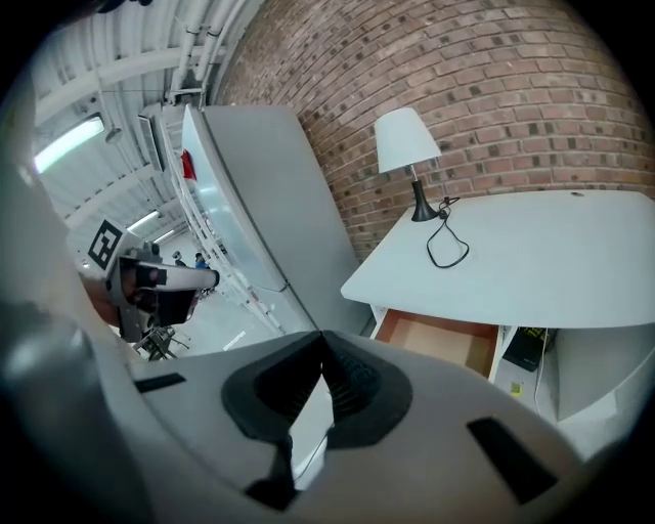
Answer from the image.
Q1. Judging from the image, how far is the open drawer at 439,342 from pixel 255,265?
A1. 71.4 centimeters.

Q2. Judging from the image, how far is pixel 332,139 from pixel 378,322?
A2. 90.4 centimeters.

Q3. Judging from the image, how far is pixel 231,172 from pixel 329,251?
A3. 58.1 centimeters.

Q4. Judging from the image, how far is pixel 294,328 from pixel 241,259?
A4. 48.8 centimeters.

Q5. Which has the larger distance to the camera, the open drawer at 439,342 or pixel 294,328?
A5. Pixel 294,328.

